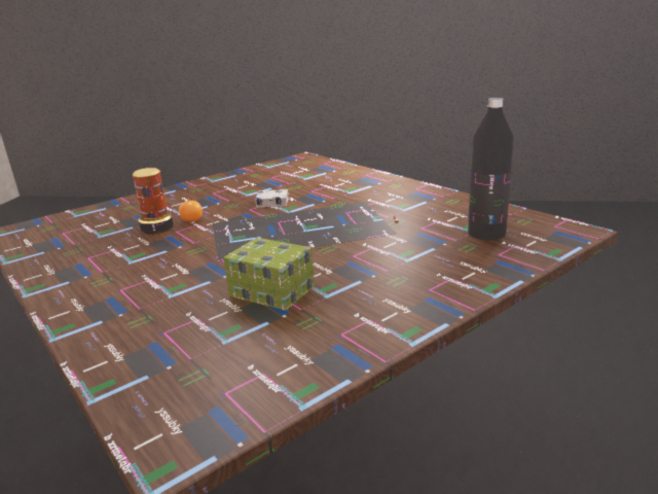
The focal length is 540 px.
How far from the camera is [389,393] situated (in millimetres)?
1924

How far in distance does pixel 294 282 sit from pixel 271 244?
0.106 metres

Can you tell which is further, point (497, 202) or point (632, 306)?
point (632, 306)

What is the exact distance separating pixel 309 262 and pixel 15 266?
0.728m

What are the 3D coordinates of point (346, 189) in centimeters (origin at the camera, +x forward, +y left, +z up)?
(163.7, -5.5, 17.4)

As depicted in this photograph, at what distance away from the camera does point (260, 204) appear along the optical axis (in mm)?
1530

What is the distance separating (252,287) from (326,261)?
0.717ft

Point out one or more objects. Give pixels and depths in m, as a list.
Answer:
- bottle (490, 174): 1.172 m
- can (150, 193): 1.357 m
- box (271, 199): 1.522 m

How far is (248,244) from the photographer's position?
107.3cm

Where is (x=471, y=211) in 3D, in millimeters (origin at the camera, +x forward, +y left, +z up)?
(1239, -329, 82)

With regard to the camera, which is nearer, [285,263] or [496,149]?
[285,263]

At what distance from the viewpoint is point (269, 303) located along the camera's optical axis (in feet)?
3.305

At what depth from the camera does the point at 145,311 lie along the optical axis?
102.3cm

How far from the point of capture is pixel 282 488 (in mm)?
1568

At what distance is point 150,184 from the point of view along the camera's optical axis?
1.349 meters

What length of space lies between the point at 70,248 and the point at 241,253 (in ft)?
1.843

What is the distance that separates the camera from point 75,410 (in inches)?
76.41
